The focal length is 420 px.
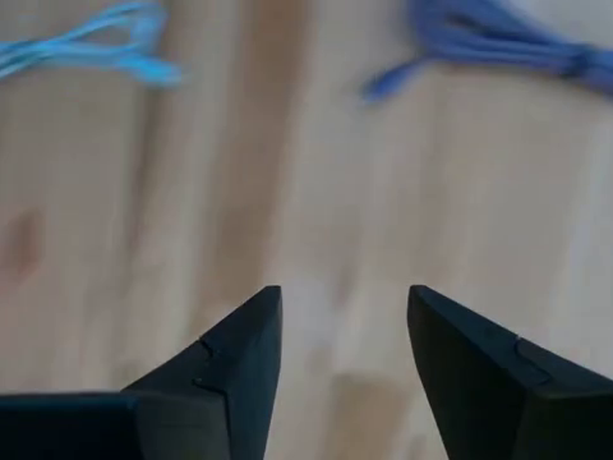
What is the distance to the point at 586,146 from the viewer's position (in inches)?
7.01

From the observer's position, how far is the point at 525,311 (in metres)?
0.189

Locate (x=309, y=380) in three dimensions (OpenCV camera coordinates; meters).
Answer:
(0.002, 0.078, 0.214)

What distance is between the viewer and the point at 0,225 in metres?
0.249

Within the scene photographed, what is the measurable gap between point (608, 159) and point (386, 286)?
11.2 cm

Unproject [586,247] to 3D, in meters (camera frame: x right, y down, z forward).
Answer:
(0.124, 0.008, 0.181)

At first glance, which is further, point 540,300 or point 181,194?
point 181,194

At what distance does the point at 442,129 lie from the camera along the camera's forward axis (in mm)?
191

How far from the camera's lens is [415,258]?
198 millimetres

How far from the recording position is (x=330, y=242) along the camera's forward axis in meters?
0.206

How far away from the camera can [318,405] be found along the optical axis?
0.214m

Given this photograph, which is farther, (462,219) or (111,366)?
(111,366)

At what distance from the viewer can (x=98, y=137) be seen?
23.0 centimetres

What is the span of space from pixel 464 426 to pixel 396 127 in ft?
0.483

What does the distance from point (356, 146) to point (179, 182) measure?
0.095m

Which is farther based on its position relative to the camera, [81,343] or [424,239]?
[81,343]

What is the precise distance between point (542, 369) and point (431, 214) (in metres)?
0.138

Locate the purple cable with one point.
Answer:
[560, 58]
